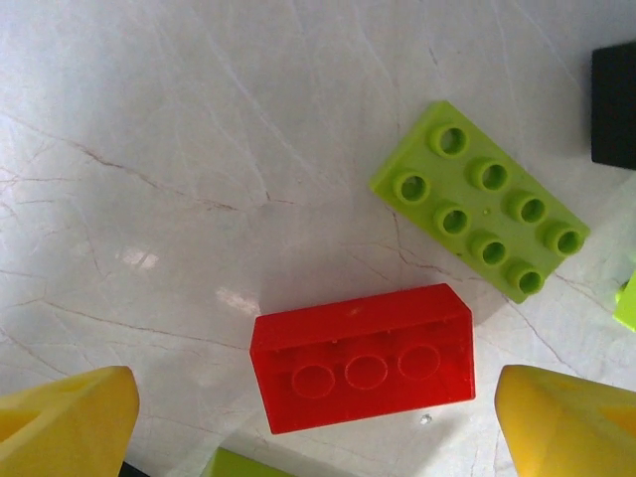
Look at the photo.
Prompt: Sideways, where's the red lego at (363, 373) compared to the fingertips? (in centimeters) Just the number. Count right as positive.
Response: 1.5

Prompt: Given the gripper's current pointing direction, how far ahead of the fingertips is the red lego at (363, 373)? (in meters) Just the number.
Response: 0.020

